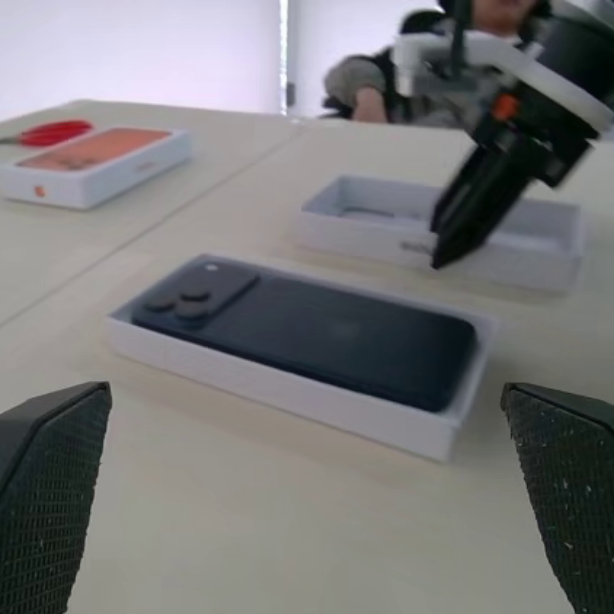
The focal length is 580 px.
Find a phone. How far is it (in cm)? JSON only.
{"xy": [349, 341], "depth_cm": 25.6}
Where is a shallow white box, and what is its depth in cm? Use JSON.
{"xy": [77, 185], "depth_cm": 45.4}
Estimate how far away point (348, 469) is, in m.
0.22
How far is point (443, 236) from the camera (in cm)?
32.9
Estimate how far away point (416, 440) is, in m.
0.22
